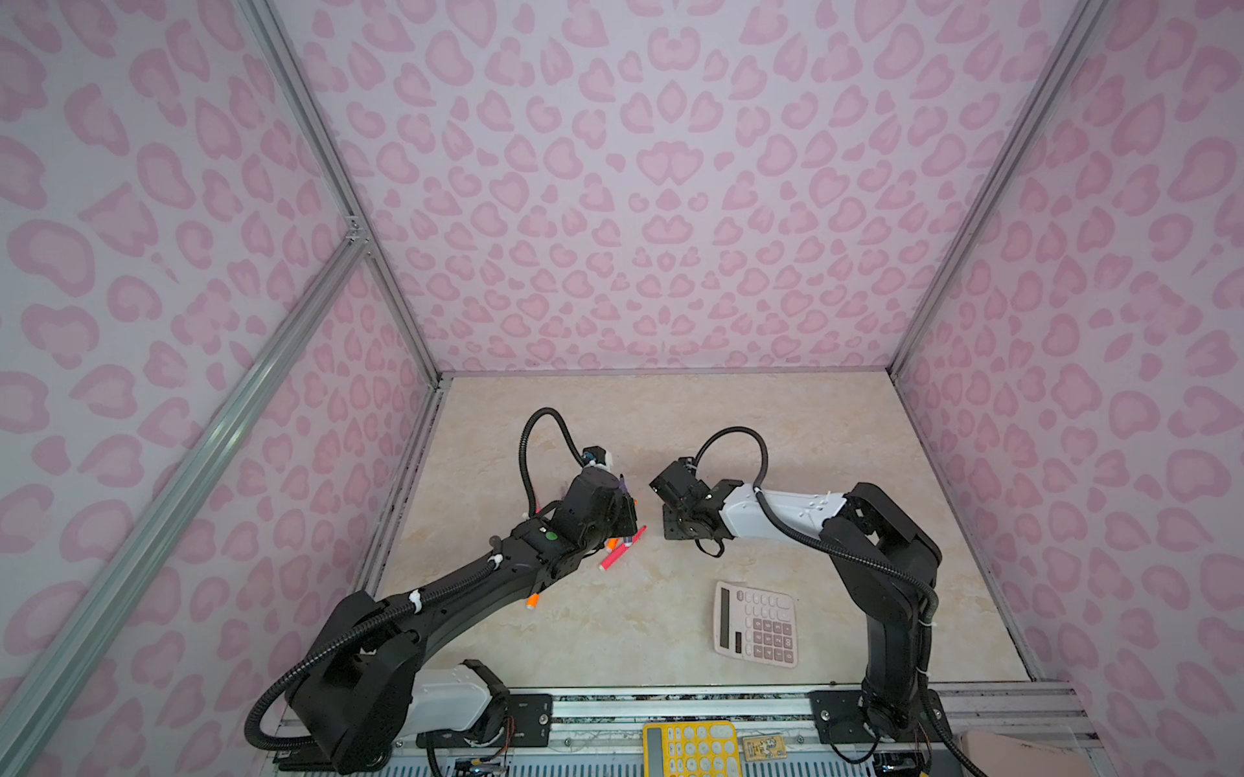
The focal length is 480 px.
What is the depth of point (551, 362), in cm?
124.9
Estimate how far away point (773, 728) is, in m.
0.74
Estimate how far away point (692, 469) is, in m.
0.87
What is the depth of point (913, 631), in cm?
54.4
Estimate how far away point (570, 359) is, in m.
1.24
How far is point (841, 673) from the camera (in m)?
0.80
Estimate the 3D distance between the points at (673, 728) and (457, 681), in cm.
33.7
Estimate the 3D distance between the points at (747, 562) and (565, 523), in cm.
41.9
